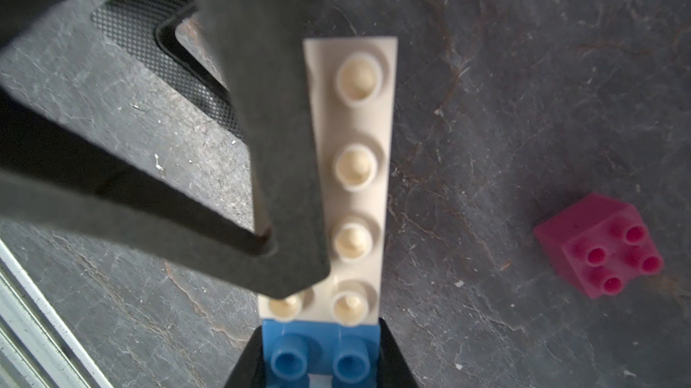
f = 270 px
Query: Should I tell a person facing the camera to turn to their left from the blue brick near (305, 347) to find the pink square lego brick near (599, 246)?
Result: yes
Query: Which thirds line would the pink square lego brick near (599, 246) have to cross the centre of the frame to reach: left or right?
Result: left
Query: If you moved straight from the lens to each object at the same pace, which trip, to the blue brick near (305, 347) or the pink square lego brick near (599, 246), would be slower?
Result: the pink square lego brick
